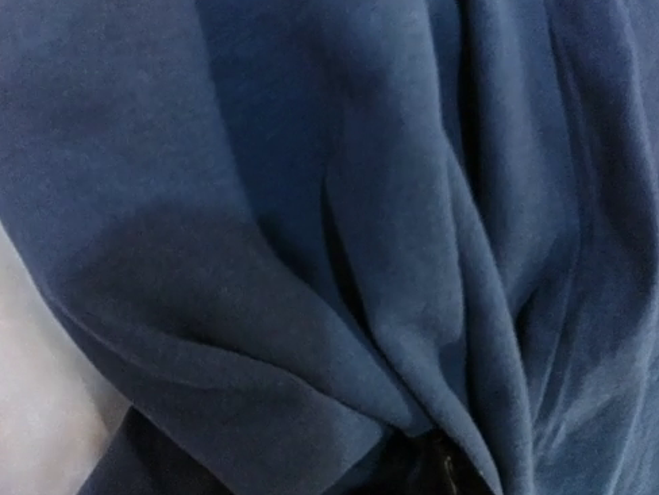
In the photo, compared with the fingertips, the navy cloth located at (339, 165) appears higher.
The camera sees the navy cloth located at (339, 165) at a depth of 9.3cm.
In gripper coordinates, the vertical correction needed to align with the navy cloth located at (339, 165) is 5.6cm up.
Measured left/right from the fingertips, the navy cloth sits 0.5cm left.
